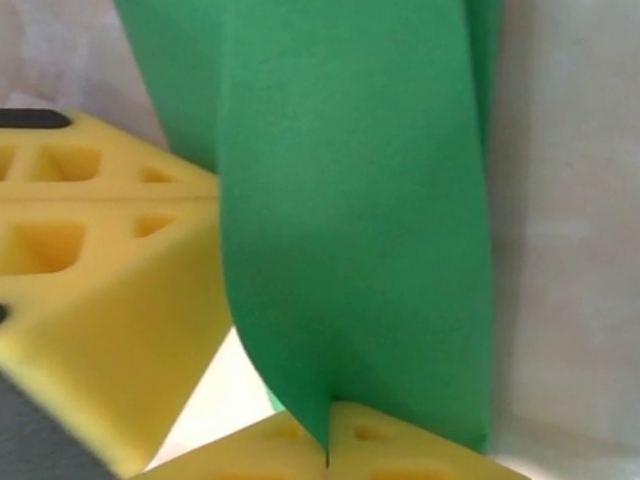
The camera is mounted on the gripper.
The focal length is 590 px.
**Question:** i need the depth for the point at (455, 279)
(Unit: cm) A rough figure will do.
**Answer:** 7

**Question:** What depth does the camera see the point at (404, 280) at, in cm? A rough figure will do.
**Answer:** 8

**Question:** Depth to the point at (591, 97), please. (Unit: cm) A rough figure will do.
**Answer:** 6

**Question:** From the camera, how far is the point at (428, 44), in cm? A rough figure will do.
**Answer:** 6

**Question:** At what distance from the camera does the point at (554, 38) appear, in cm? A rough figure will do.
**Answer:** 6

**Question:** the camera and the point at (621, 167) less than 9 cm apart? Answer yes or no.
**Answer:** yes

